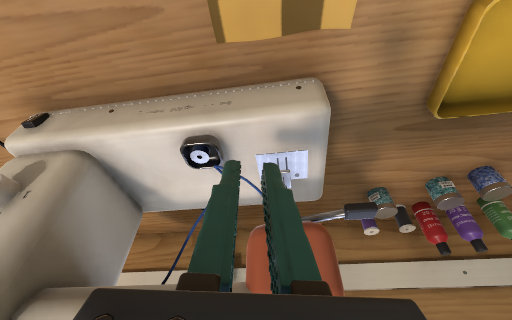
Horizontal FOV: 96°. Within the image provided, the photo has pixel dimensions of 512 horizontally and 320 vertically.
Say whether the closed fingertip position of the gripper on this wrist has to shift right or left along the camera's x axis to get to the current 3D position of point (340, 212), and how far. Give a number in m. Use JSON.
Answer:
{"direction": "right", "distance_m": 0.085}

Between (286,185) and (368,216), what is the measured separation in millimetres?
92

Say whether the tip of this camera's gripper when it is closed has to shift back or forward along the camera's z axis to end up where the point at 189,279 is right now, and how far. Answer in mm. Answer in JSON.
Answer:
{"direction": "back", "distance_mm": 99}

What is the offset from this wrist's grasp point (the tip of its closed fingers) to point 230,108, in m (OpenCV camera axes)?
(-0.023, -0.062, 0.076)

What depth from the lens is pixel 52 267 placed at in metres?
0.212

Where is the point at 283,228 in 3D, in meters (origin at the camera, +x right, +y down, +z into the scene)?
(0.012, 0.029, 0.098)

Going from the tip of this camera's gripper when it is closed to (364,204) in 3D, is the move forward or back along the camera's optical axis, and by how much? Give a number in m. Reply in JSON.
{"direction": "forward", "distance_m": 0.051}

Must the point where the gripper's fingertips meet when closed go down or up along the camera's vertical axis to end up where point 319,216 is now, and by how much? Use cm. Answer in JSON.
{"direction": "down", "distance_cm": 4.8}

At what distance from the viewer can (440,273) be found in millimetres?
422

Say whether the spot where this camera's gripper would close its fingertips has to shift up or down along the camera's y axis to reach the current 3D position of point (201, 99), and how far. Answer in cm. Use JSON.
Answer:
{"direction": "up", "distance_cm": 7.7}

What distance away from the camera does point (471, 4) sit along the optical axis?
214 millimetres

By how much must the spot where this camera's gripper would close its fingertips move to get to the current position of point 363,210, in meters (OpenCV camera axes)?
(0.103, 0.038, 0.048)

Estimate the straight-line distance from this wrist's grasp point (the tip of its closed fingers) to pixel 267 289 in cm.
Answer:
8.4

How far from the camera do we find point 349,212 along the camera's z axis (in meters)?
0.218

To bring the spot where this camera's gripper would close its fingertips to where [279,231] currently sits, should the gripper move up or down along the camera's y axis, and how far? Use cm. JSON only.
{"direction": "down", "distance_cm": 2.1}

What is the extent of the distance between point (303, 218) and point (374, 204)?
0.068 meters

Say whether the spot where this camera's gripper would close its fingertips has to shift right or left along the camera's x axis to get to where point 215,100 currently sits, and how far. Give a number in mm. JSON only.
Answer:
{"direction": "left", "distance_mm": 42}

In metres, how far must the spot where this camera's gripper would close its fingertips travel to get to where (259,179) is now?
0.137

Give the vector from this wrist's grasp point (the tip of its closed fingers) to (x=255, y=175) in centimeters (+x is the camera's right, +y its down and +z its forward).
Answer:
(0.3, 1.1, 12.9)
